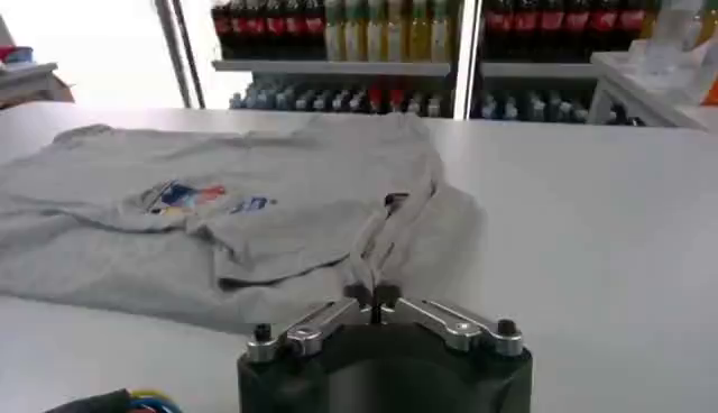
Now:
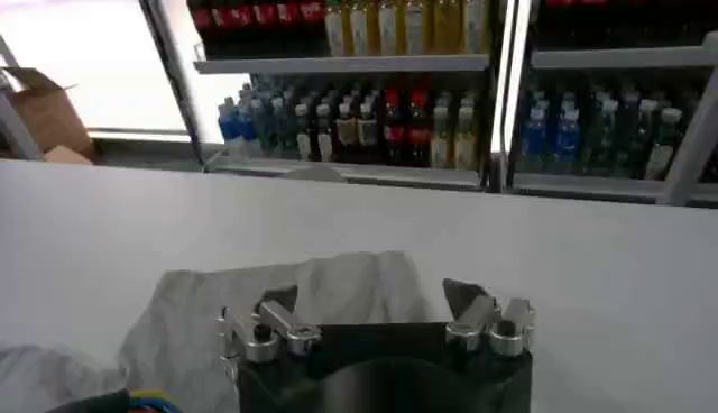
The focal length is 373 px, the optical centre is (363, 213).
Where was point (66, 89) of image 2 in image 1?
[70, 87]
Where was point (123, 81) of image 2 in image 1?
[127, 80]
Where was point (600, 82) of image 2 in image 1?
[535, 90]
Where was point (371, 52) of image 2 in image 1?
[360, 58]
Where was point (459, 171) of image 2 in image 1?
hidden
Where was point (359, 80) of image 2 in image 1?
[347, 83]
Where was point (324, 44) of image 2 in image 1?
[323, 50]
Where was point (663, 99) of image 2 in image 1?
[578, 103]
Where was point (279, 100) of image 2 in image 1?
[282, 95]
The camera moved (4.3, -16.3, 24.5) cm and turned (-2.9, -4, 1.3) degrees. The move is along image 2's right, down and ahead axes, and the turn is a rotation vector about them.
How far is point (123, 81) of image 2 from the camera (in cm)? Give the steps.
Match in image 1: (127, 80)
Lens distortion: small
Without the rotation = (127, 80) rotated by (2.9, 4, -1.3) degrees = (155, 69)
Shift in x = 155 − 123 = 32 px
Pixels from centre = 155 − 363 = -208 px
Depth = (focal length × move right − pixels from centre × move ahead) ÷ shift = (373 × 4.3 − (-208) × 24.5) ÷ 32 = (1603.9 − (-5096)) ÷ 32 = 6699.9 ÷ 32 = 209.4 cm
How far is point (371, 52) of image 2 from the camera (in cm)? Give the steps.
Match in image 1: (360, 58)
Lens distortion: small
Without the rotation = (360, 58) rotated by (2.9, 4, -1.3) degrees = (382, 35)
Shift in y = 35 − 52 = -17 px
Pixels from centre = 35 − 213 = -178 px
Depth = (focal length × move down − pixels from centre × move ahead) ÷ shift = (373 × (-16.3) − (-178) × 24.5) ÷ (-17) = (-6079.9 − (-4361)) ÷ (-17) = -1718.9 ÷ (-17) = 101.1 cm
